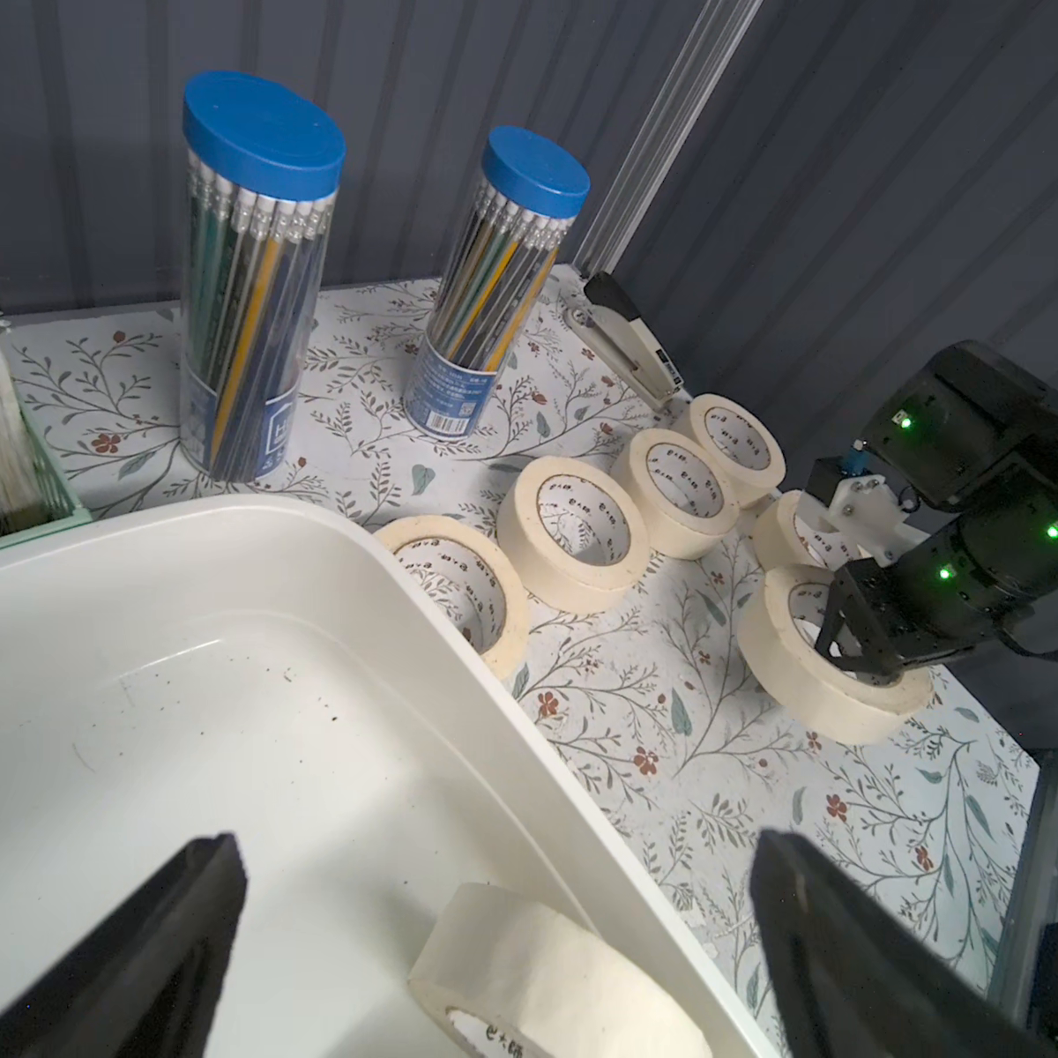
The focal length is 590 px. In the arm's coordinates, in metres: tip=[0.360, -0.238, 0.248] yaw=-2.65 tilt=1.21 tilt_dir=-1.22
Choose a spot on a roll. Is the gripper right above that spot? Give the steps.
Roll: pixel (458, 563)
Going straight down, the gripper lands at: (304, 995)
Error right in the picture ≈ 0.055 m
Error up in the picture ≈ 0.220 m
Picture right, in the arm's axes = (cos(yaw), sin(yaw)) = (cos(-2.65), sin(-2.65)) = (-0.882, -0.472)
Picture up, in the arm's axes = (-sin(yaw), cos(yaw)) = (0.472, -0.882)
Move = error right × picture right + error up × picture up = 0.055 × (-0.882, -0.472) + 0.220 × (0.472, -0.882) = (0.055, -0.220) m
Target = tip + move = (0.360, -0.238) + (0.055, -0.220) = (0.415, -0.458) m
Length of the move = √(0.055² + (-0.220)²) = 0.227 m
Lined up (within 0.02 m)? 0.227 ≥ 0.02, so no
